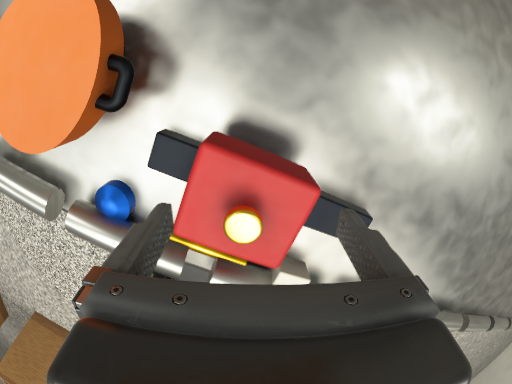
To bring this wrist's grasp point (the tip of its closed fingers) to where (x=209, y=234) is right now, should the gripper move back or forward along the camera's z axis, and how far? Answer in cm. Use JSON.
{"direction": "forward", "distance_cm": 11.9}

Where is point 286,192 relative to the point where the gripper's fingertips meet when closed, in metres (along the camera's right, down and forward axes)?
(0.032, -0.018, 0.102)

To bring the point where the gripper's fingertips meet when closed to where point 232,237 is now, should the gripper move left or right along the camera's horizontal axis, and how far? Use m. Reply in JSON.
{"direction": "left", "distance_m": 0.024}

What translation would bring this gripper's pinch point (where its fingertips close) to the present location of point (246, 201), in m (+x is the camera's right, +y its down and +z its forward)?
(-0.010, -0.008, 0.104)

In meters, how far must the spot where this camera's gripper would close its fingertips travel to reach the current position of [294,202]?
0.114

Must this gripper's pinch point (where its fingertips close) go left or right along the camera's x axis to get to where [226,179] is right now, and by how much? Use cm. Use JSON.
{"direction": "left", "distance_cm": 3.1}

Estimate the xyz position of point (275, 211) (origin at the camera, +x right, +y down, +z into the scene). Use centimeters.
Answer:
(2.1, 2.1, 27.3)

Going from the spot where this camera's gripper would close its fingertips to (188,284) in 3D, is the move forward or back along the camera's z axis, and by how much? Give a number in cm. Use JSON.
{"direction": "back", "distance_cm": 9.1}

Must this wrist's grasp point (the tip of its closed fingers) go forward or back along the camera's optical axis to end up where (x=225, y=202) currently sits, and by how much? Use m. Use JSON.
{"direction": "forward", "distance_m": 0.104}

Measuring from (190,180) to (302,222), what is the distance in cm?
13.1

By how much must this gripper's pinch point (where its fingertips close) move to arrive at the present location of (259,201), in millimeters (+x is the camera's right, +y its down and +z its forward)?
(3, -8, 105)

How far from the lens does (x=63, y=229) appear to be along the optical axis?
1.392 metres

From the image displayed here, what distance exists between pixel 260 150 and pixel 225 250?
0.129 meters

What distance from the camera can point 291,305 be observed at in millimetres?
66

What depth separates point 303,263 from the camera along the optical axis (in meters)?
0.445

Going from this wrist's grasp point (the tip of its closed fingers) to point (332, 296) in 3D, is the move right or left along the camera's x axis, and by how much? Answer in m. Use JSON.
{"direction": "right", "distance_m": 0.023}

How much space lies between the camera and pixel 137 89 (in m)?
0.332

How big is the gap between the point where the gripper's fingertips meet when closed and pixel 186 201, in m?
0.128

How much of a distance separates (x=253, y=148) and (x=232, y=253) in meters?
0.129

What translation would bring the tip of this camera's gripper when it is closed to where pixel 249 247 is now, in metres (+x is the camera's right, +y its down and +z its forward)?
(-0.008, 0.047, 0.127)
